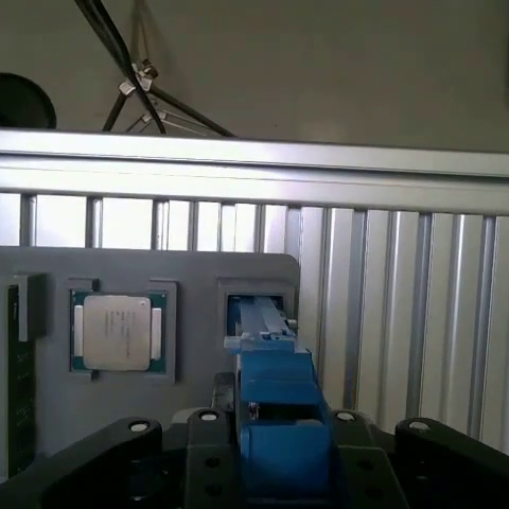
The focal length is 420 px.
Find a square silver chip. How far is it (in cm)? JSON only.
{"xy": [117, 320], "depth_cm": 23.6}
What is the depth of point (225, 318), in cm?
22.5
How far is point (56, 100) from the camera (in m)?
1.03
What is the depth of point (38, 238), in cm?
25.2
